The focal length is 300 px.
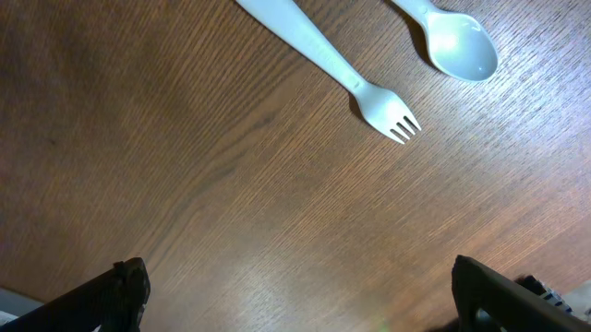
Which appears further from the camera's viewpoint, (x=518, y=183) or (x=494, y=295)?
(x=518, y=183)

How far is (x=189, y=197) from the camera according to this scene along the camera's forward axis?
241mm

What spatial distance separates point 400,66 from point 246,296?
0.254m

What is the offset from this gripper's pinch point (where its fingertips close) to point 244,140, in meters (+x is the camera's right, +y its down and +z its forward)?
(-0.035, -0.053, 0.125)

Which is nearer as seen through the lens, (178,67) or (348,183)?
(178,67)

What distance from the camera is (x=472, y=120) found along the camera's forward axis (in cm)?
22.2

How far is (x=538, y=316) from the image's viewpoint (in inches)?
2.38

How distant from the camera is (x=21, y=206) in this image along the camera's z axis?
236 mm

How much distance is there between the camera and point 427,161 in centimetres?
23.7

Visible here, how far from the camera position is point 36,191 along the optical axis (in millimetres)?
230

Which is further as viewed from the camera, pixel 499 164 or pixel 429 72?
pixel 499 164

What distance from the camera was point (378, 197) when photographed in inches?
9.90

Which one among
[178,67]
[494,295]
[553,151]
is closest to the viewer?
[494,295]

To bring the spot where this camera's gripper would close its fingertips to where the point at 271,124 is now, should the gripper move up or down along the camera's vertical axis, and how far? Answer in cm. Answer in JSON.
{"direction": "up", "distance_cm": 6.4}

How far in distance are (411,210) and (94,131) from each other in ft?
0.840

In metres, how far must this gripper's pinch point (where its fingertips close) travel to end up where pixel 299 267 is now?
0.202

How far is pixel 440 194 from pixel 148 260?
26.5 cm

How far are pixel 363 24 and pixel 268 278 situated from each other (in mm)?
234

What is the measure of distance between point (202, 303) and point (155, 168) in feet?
0.525

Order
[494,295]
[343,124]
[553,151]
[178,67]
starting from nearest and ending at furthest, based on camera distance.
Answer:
[494,295]
[178,67]
[343,124]
[553,151]

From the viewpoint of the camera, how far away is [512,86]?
211 millimetres

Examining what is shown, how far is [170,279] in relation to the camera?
0.933 feet

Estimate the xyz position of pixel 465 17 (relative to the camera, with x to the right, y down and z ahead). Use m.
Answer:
(0.104, -0.089, 0.178)

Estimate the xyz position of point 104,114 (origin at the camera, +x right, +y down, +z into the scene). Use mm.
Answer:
(-129, -35, 204)

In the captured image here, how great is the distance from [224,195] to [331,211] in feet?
0.297

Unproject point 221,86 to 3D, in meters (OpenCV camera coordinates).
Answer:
(-0.048, -0.053, 0.199)

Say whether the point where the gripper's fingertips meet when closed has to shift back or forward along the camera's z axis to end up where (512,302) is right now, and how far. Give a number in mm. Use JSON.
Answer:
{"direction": "back", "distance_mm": 29}
